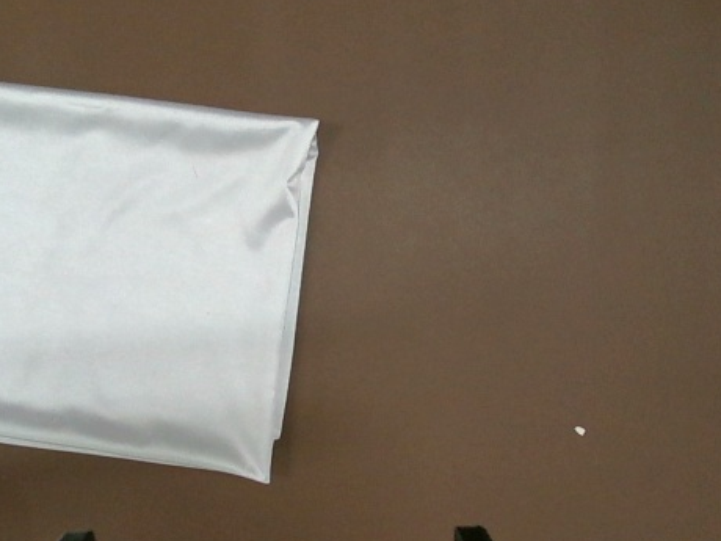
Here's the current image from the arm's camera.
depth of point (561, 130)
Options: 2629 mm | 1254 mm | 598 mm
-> 598 mm
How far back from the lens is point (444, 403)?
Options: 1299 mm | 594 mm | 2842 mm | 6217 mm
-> 594 mm
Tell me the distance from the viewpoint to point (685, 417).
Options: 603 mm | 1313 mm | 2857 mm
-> 603 mm
